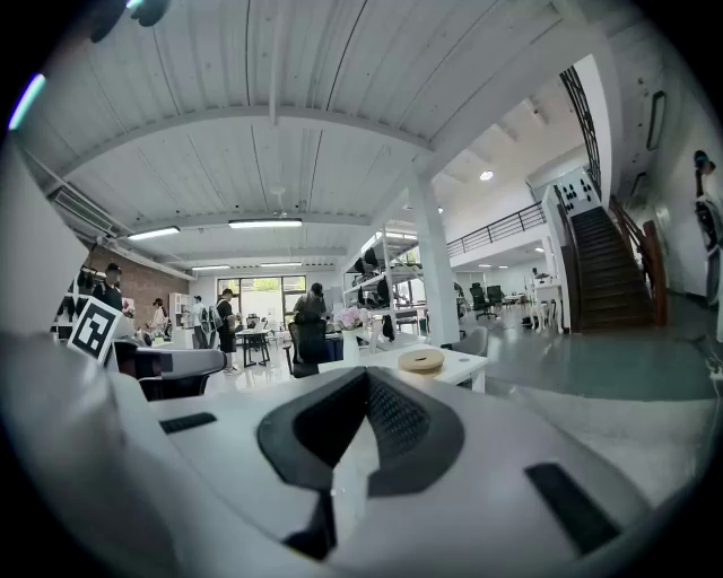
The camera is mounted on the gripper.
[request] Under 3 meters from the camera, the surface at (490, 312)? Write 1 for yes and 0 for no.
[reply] 0
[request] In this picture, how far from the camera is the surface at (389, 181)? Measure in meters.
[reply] 2.30 meters
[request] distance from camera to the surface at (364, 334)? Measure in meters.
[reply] 2.62 meters
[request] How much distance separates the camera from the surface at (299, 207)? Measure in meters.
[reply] 2.68 meters
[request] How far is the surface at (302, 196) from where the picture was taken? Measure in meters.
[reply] 2.43 meters
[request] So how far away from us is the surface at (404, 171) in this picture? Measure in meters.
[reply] 2.04 meters
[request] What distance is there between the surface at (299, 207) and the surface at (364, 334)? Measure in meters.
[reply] 2.41 meters
